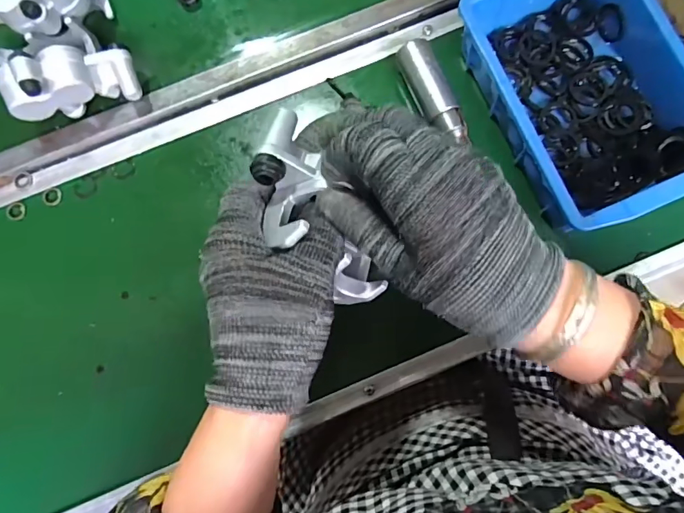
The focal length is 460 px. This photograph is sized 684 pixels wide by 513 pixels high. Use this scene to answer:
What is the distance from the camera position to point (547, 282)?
213 millimetres

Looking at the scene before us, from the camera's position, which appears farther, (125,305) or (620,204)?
(125,305)

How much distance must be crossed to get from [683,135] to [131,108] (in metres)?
0.451

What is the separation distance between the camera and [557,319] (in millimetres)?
217

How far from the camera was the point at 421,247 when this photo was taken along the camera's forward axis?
0.204 meters

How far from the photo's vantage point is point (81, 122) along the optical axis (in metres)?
0.415

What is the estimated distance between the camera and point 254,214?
252 millimetres

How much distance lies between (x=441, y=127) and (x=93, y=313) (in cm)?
32.2

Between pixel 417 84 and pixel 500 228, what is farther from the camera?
pixel 417 84

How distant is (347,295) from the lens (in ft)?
0.909

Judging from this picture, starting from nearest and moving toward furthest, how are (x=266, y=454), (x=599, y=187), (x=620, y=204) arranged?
1. (x=266, y=454)
2. (x=620, y=204)
3. (x=599, y=187)

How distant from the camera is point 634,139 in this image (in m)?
0.356

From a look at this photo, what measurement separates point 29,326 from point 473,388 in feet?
1.234

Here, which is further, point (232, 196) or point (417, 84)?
point (417, 84)

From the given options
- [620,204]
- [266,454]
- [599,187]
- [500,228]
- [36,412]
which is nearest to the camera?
[500,228]

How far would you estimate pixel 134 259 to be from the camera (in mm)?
405

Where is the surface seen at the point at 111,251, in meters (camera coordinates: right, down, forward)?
(-0.190, -0.005, 0.409)

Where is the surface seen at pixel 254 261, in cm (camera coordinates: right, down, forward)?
(-4.1, 0.2, 23.2)

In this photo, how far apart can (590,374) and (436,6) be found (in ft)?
1.073

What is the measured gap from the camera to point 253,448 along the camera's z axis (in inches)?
8.99

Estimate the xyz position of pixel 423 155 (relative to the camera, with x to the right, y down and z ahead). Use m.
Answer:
(0.037, -0.046, 0.204)

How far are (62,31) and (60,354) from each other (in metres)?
0.259

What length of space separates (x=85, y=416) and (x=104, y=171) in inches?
7.86
